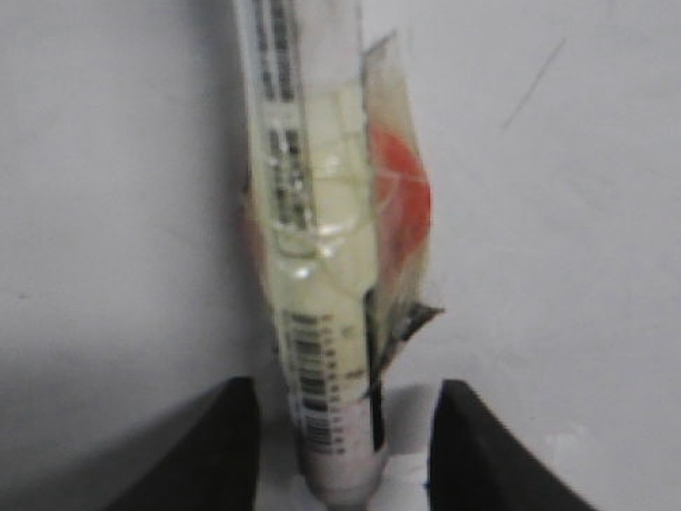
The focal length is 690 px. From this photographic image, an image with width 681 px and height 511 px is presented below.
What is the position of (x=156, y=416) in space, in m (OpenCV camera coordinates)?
(-0.032, 0.028, 0.123)

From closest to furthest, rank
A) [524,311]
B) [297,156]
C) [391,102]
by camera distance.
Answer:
1. [297,156]
2. [391,102]
3. [524,311]

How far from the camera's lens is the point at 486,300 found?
0.127m

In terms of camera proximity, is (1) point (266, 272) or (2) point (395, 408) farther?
(2) point (395, 408)

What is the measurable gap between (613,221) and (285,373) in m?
0.067

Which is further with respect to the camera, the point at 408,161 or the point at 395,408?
the point at 395,408

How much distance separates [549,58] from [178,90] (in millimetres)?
59

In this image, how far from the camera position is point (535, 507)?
0.081 meters

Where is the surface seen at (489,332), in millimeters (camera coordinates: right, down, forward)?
(28, 14, 130)

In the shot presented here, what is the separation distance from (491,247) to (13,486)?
9.4 centimetres

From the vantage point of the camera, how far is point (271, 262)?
0.093 metres

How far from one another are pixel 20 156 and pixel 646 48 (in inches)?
3.95

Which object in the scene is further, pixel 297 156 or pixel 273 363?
pixel 273 363

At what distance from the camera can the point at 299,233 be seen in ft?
0.289

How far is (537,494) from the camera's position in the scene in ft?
0.272

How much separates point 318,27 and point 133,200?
46 mm

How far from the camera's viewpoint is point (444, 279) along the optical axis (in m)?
0.124

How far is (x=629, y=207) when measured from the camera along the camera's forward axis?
0.412 feet

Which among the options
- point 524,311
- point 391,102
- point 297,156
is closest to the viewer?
point 297,156

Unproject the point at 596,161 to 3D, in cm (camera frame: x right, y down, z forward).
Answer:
(4.5, -1.6, 12.0)

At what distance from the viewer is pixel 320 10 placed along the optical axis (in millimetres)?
77

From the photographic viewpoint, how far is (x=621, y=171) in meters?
0.122
